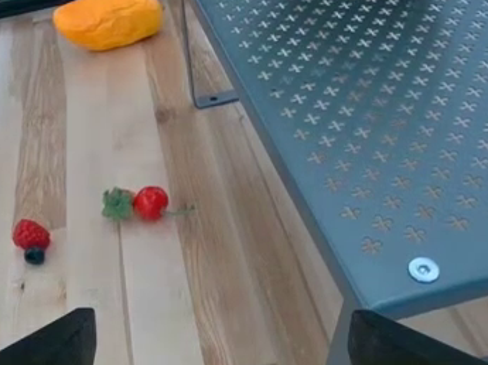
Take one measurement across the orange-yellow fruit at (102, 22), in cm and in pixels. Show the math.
True size ≈ 11.7 cm
Opposite edges: (53, 22), (161, 22)
Size in the image = 161 - 53 = 108 px
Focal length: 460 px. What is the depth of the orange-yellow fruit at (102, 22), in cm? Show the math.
Depth = focal length · true size / size in the image = 460 · 11.7 / 108 = 49.8 cm
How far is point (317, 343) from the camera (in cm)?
27.6
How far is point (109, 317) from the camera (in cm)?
30.8
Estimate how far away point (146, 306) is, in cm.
30.9
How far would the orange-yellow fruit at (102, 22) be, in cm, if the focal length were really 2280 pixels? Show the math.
Depth = focal length · true size / size in the image = 2280 · 11.7 / 108 = 247.0 cm
